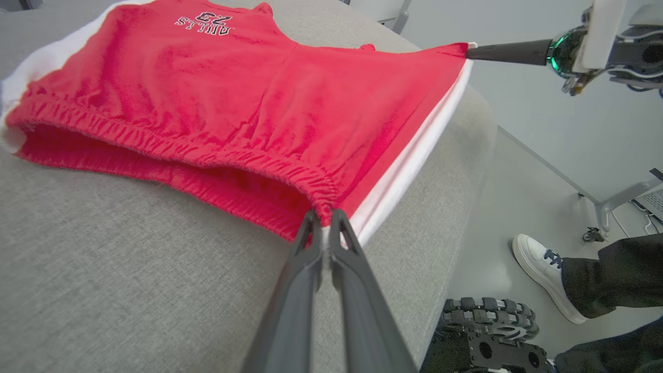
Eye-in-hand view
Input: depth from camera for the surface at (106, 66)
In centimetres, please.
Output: 18 centimetres
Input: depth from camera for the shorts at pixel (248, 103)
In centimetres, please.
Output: 20 centimetres
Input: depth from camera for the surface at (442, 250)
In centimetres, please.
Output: 22 centimetres
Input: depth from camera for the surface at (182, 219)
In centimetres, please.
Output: 15 centimetres
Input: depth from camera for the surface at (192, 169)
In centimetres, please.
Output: 16 centimetres
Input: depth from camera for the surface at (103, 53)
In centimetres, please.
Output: 18 centimetres
